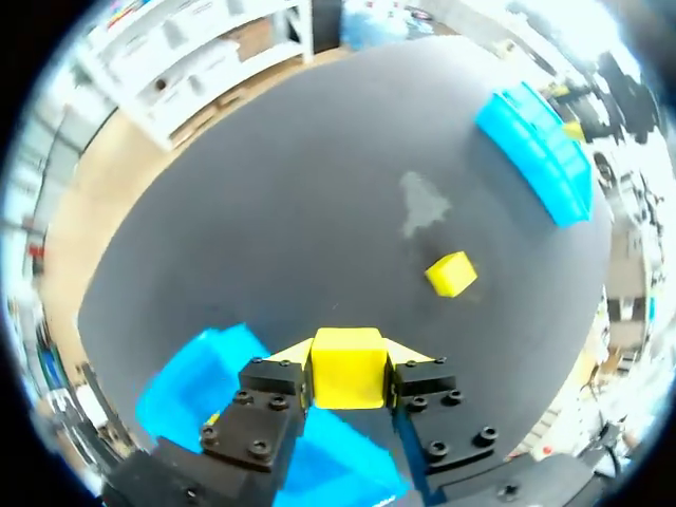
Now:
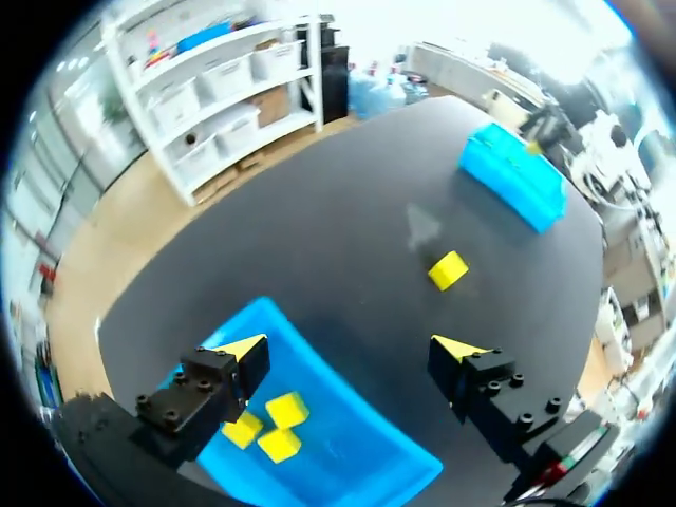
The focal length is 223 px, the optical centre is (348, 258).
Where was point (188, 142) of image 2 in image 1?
[159, 87]
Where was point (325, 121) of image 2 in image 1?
[315, 52]
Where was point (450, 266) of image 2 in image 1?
[456, 272]
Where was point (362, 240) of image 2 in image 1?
[342, 223]
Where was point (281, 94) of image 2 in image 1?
[264, 26]
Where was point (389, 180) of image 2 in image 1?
[384, 134]
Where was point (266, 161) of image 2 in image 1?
[249, 94]
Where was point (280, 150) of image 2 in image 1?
[264, 82]
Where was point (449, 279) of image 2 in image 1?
[453, 288]
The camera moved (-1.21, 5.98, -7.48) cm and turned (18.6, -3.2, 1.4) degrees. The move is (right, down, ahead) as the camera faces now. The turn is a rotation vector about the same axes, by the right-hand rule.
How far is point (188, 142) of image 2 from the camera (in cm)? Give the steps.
In image 1: (159, 87)
Lens distortion: too large to triangulate
Depth by eye ≈ 88.0 cm
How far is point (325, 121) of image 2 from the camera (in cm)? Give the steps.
In image 1: (315, 52)
Lens distortion: too large to triangulate
Depth by eye ≈ 157.9 cm
